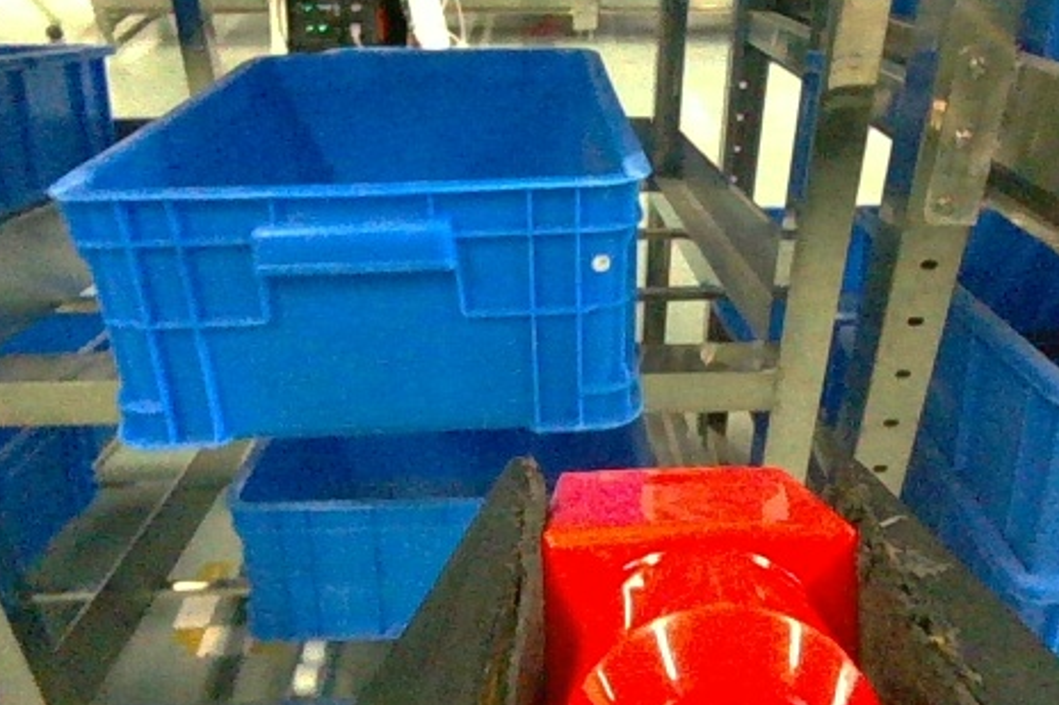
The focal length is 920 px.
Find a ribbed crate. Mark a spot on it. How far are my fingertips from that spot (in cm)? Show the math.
Where the fingertips would meet: pixel (681, 492), depth ~ 10.1 cm
Ribbed crate: pixel (373, 252), depth ~ 48.7 cm
Forward = object depth - fingertip depth = 48.7 - 10.1 = 38.6 cm
Right of the fingertips ~ -12.9 cm
Down from the fingertips ~ -4.0 cm
Straight-line distance = sqrt(forward**2 + right**2 + down**2) = sqrt(38.6**2 + (-12.9)**2 + (-4.0)**2) = 40.9 cm
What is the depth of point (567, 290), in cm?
52.3
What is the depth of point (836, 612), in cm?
7.9
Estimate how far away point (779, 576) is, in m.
0.08
